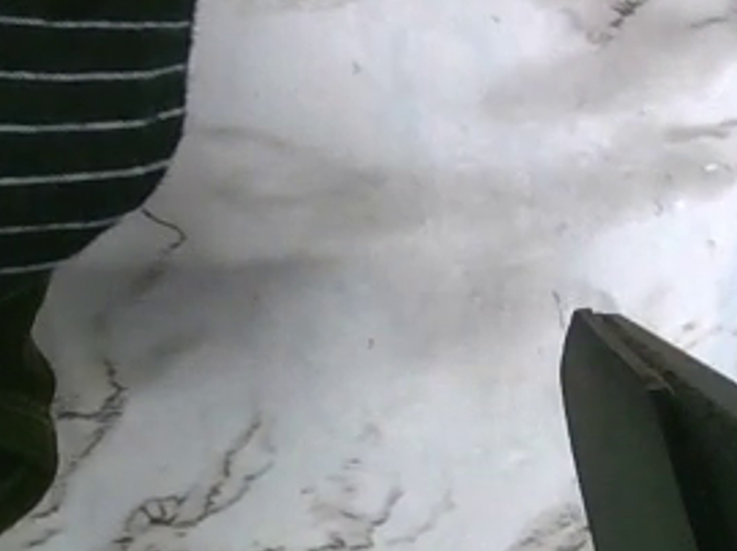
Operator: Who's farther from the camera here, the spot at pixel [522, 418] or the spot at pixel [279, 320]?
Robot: the spot at pixel [522, 418]
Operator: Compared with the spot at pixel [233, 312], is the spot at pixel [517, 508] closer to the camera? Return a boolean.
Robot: false
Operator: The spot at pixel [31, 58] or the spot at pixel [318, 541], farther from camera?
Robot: the spot at pixel [318, 541]
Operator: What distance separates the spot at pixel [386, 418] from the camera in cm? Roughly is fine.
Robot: 19 centimeters
